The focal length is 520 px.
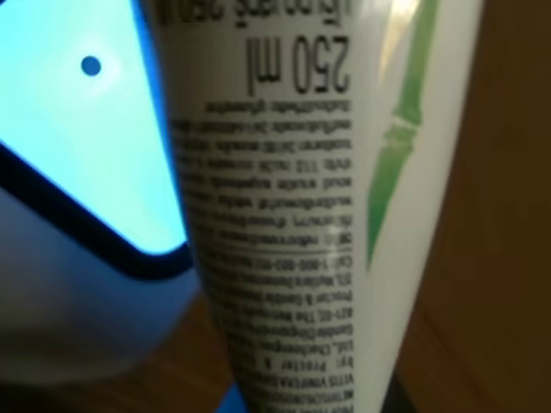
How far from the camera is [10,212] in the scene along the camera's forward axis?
0.10m

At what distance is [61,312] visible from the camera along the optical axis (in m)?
0.12

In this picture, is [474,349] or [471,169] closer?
[471,169]

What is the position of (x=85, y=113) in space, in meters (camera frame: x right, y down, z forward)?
(-0.037, -0.019, 0.105)

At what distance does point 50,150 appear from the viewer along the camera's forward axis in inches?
4.00

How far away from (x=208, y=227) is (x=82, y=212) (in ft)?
0.18

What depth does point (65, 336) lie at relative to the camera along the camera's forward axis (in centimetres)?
12.2

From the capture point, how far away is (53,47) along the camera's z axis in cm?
10.0

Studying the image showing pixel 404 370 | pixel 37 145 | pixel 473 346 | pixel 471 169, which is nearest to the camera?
pixel 37 145

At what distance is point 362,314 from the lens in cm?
6.2

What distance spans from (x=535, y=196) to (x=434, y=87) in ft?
0.81

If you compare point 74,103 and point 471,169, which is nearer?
point 74,103

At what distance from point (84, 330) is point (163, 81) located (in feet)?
0.26

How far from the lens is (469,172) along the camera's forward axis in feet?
0.91

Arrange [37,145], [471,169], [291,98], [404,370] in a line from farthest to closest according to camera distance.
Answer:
[404,370], [471,169], [37,145], [291,98]

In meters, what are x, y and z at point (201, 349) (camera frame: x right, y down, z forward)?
(-0.029, 0.056, 0.211)

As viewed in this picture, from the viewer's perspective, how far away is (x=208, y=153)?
0.06 metres

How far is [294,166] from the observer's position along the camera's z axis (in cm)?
5.7

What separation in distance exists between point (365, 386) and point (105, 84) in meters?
0.08

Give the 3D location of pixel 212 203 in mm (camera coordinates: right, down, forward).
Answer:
(-7, 0, 62)

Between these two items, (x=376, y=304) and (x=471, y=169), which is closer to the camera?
(x=376, y=304)

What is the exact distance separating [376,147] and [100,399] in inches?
6.06

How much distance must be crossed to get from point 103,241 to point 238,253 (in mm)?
60
